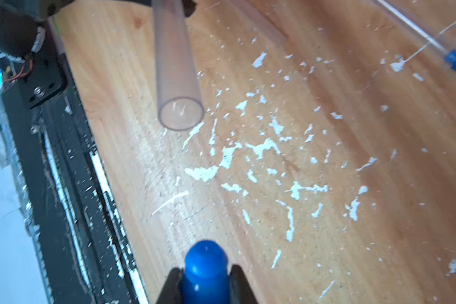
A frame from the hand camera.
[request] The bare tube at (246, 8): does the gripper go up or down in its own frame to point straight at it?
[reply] In the end effector's frame, the vertical direction toward the bare tube at (246, 8) is up.
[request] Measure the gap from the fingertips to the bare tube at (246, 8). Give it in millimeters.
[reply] The bare tube at (246, 8) is located 305 mm from the end effector's fingertips.
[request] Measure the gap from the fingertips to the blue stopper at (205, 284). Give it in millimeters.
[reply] The blue stopper at (205, 284) is located 14 mm from the end effector's fingertips.
